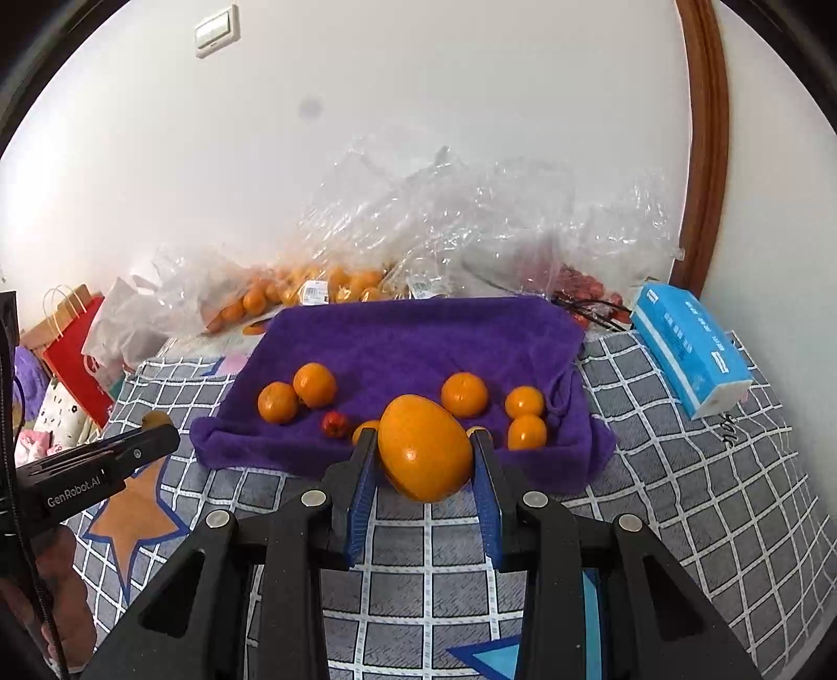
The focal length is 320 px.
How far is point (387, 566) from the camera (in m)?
0.19
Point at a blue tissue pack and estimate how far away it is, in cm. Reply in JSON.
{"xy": [701, 364], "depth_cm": 22.0}
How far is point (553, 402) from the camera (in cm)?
25.8
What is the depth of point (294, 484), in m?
0.24
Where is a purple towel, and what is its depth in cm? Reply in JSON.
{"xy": [382, 350], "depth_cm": 36.2}
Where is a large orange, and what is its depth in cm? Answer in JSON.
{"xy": [422, 444], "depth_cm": 10.1}
